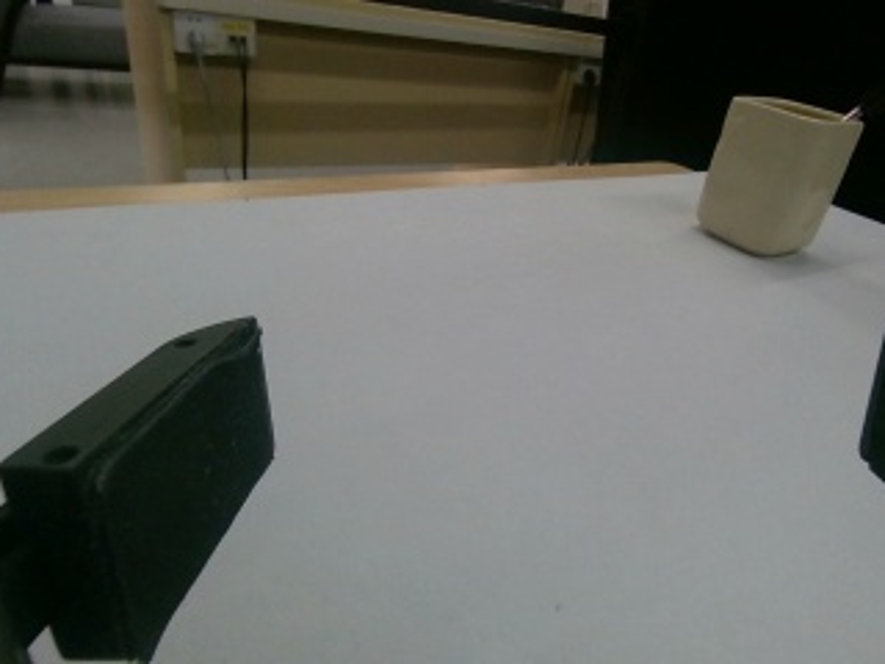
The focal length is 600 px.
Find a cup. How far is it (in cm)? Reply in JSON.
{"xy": [786, 145], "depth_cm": 43.6}
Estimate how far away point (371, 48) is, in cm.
159.2
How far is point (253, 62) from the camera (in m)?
1.445
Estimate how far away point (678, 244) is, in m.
0.473
